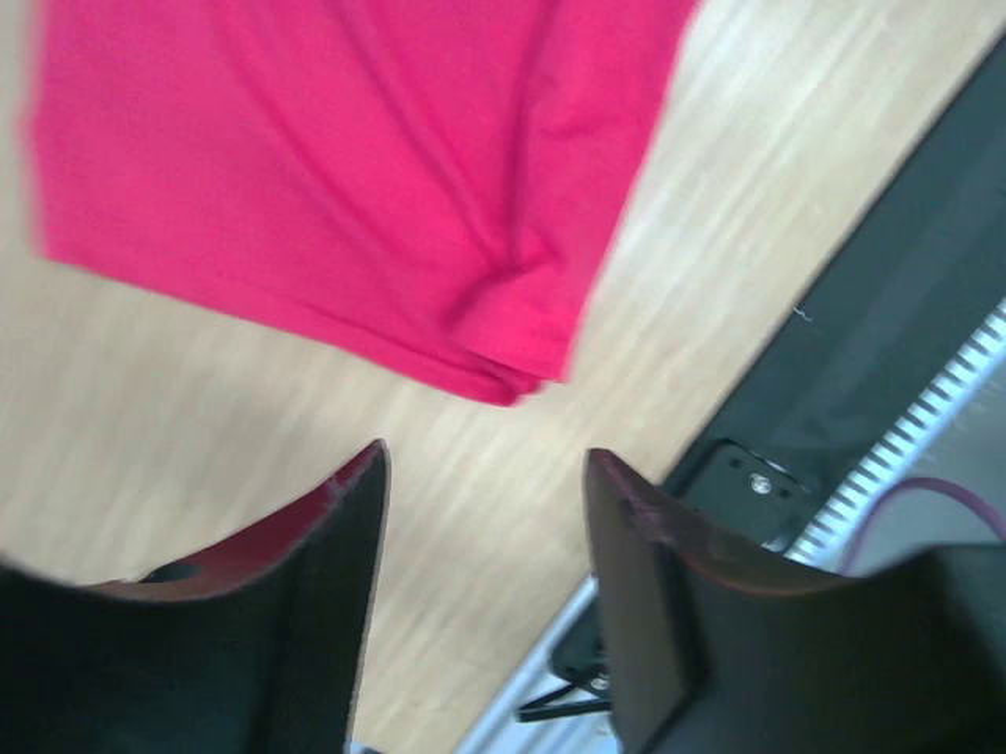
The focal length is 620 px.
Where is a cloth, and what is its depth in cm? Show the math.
Position in the image: (382, 179)
Edge pixels: (38, 201), (623, 201)
Apparent size = 623 - 38 = 585 px
Actual size: about 31.3 cm
Depth = focal length * actual size / apparent size = 620 * 31.3 / 585 = 33.2 cm
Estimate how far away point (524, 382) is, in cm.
34.8
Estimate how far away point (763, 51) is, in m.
0.32
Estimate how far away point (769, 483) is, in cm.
38.8
